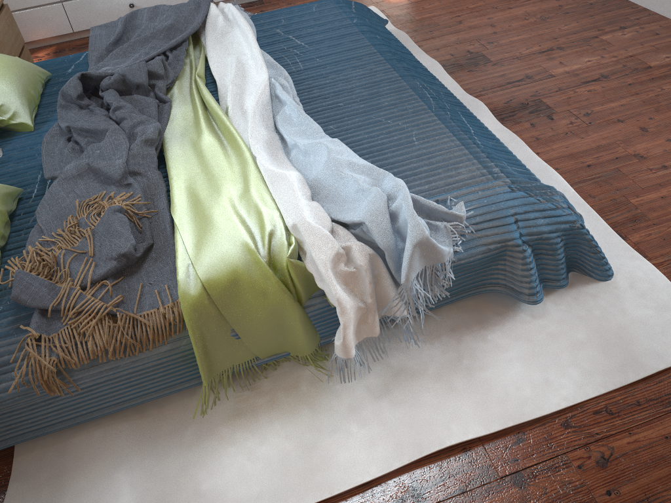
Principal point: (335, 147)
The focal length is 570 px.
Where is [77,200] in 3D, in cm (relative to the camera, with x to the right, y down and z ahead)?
(-71, 15, 158)

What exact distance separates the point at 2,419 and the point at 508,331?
125cm

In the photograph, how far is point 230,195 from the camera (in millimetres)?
1542

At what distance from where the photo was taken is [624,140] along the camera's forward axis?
218cm

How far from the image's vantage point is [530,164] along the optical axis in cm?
211

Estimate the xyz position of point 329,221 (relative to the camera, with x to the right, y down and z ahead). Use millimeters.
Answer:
(-14, 188, 1451)

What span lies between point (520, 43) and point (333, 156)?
5.67ft

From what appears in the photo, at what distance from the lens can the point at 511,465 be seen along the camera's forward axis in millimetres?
1268

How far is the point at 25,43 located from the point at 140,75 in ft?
7.03

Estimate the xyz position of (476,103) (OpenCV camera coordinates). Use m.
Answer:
(0.61, -0.19, 2.47)

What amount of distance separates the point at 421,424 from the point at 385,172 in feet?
2.06

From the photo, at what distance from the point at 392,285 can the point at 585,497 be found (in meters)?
0.59

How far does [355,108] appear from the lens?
6.62 feet

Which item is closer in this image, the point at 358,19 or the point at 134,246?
the point at 134,246

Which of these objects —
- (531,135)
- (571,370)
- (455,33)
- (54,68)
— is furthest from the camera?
(455,33)

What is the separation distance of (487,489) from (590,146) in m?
1.36

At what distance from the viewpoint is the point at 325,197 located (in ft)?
5.13

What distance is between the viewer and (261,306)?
54.4 inches

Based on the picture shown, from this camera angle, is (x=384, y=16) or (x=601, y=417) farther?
(x=384, y=16)

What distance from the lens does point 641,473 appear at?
1.23m

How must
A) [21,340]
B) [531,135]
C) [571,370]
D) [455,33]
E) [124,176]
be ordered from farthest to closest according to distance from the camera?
1. [455,33]
2. [531,135]
3. [124,176]
4. [571,370]
5. [21,340]

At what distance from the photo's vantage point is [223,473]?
1302 mm

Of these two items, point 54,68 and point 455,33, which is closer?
point 54,68
